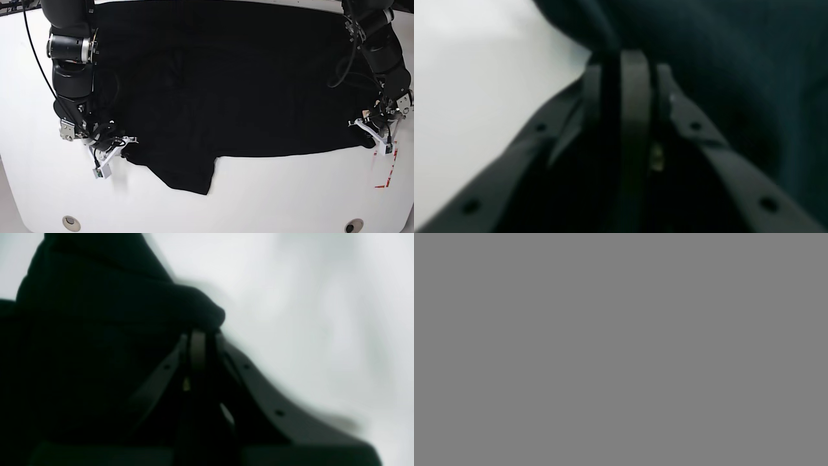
The point at column 821, row 46 is at a depth of 12.4 cm.
Between the point at column 809, row 29 and the point at column 458, row 124, the distance is 13.3 cm.
The 3D distance between the point at column 783, row 146 and the point at column 821, row 46 comes to 4.1 cm.
distance from the point at column 771, row 13 to the point at column 520, row 1 is roughly 9.3 cm
The point at column 771, row 13 has a depth from the camera of 12.2 cm.
The point at column 520, row 1 is at a depth of 12.3 cm.
Relative to the camera, the point at column 783, row 146 sits at a depth of 12.1 cm.
